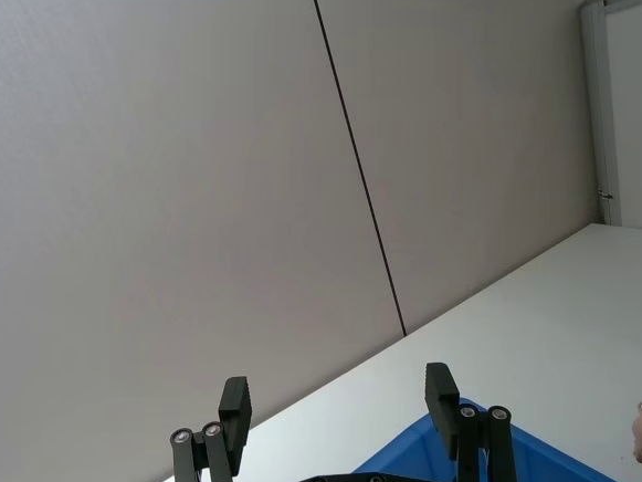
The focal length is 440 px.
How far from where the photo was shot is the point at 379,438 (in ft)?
1.46

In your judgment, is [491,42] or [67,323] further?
[491,42]

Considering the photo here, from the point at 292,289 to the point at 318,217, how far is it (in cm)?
9.4

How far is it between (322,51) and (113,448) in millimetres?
498

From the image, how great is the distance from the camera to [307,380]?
0.57 metres

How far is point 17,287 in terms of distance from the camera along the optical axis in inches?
15.90

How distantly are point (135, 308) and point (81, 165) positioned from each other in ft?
0.50

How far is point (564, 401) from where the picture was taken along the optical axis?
0.42 m

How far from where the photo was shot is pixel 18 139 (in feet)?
1.27

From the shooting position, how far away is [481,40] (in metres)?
0.60

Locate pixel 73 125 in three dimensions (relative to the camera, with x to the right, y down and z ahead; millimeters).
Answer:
(-231, -108, 403)

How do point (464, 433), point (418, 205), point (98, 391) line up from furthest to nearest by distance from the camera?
point (418, 205) → point (98, 391) → point (464, 433)

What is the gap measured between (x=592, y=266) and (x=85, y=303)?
0.67 meters

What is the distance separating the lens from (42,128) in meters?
0.39

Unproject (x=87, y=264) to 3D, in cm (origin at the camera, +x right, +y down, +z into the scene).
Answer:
(-23.0, 2.3, 42.8)

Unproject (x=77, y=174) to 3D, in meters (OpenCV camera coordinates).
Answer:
(-0.231, -0.063, 0.411)

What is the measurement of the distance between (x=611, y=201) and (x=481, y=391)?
0.48 meters

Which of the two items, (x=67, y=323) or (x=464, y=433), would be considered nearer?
(x=464, y=433)

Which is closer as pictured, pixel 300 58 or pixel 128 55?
pixel 128 55

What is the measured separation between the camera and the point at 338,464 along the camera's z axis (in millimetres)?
429

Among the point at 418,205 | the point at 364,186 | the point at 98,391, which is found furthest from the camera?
the point at 418,205

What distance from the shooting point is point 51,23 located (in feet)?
1.26

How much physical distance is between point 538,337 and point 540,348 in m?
0.02
